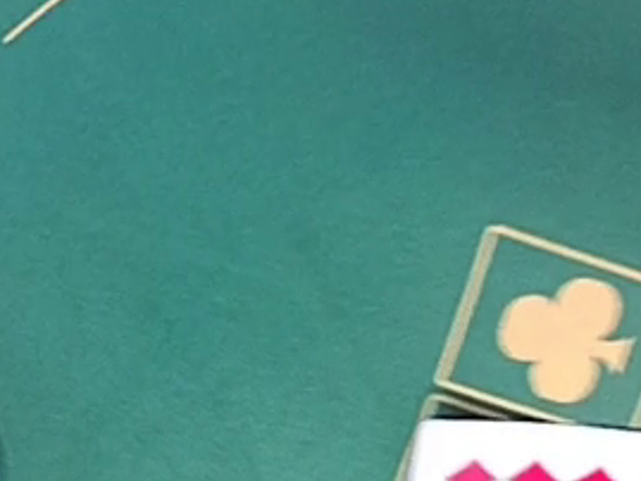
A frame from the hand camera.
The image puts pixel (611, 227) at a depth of 198 millimeters.
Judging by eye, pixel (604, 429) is 199 millimeters from the camera.
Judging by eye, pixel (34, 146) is 216 millimeters from the camera.
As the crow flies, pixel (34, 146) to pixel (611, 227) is 156 millimeters.
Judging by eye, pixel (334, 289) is 207 millimeters from the camera.
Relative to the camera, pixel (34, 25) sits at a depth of 215 millimeters.
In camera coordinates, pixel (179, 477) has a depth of 214 millimeters.
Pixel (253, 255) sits 210 millimeters from the camera.
